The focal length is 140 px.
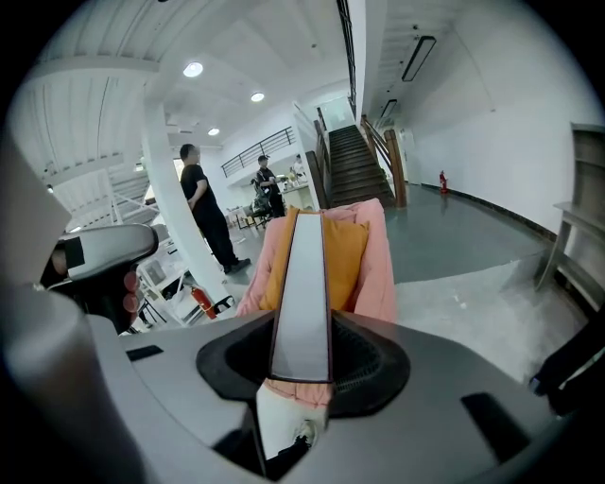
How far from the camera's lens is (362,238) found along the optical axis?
1.740 feet

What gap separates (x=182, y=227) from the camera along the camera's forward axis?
1194mm

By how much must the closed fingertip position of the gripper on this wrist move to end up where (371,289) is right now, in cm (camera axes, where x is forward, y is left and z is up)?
(33.0, -23.3, -11.0)

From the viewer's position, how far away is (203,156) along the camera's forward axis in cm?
507.7

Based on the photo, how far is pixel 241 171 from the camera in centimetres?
599.1

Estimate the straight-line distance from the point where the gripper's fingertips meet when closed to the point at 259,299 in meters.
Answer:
0.583

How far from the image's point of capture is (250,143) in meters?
5.465

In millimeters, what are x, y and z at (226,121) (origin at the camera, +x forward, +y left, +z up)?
(4325, 3134, 4819)

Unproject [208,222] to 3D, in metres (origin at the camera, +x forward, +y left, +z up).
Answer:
(1.375, 1.040, 0.199)

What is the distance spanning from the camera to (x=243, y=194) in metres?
6.074

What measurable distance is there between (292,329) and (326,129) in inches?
247.91

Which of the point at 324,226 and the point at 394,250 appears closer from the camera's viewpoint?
the point at 324,226

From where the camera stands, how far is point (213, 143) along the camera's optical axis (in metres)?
5.214

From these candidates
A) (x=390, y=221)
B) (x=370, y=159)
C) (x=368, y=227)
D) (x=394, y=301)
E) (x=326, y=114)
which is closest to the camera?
(x=394, y=301)

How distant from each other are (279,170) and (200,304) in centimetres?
582.2

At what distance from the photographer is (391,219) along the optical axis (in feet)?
5.830

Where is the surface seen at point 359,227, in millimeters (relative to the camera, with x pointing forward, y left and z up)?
(550, -223, 54)

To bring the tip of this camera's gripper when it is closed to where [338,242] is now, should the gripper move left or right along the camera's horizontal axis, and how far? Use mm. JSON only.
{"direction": "right", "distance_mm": 139}

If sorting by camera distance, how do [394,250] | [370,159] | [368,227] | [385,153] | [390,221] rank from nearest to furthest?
[368,227] < [394,250] < [390,221] < [385,153] < [370,159]

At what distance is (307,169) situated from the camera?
7.680 feet

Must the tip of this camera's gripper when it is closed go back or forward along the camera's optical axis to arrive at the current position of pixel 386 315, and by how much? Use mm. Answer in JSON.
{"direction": "forward", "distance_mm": 245}

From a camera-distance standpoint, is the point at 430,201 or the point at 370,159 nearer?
the point at 430,201

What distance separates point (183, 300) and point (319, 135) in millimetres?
4599

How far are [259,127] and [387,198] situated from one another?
6.065 meters

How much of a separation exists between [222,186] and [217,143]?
7.284 feet

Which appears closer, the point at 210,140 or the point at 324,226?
the point at 324,226

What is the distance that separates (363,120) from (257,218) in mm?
4139
